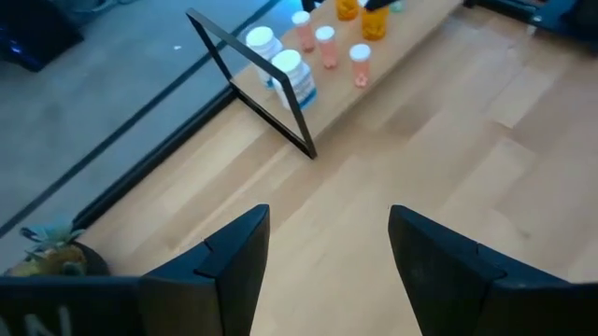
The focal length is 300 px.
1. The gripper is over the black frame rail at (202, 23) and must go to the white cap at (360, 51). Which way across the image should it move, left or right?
Right.
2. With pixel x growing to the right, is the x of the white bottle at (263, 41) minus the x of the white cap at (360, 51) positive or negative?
Negative.
